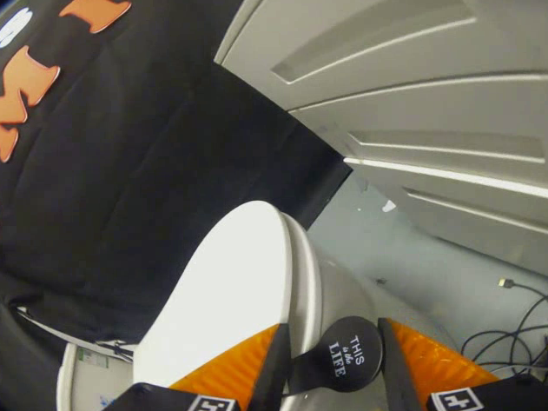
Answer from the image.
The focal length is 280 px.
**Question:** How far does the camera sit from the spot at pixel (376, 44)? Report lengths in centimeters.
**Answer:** 16.0

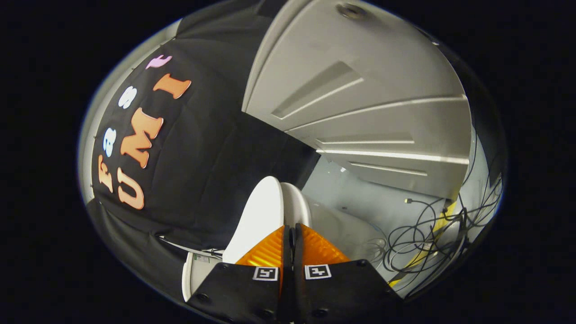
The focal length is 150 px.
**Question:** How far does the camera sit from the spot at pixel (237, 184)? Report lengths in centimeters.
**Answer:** 98.8

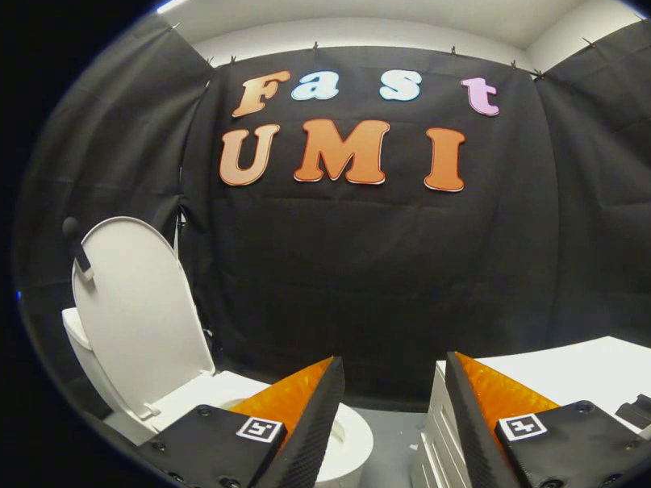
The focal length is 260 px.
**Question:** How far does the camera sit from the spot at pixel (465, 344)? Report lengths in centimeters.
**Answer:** 91.2

